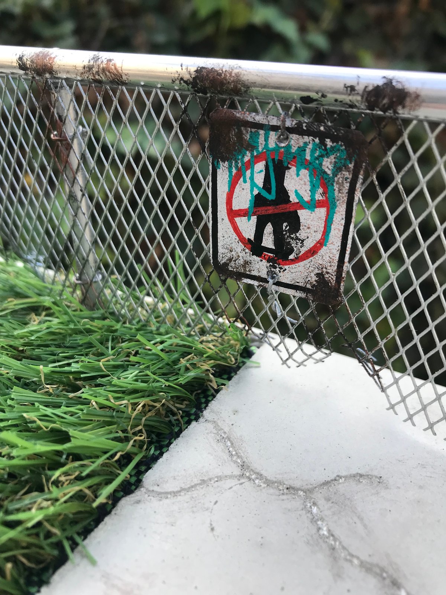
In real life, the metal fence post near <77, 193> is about 2.8 inches long.
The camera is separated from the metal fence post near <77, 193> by 7.8 inches.
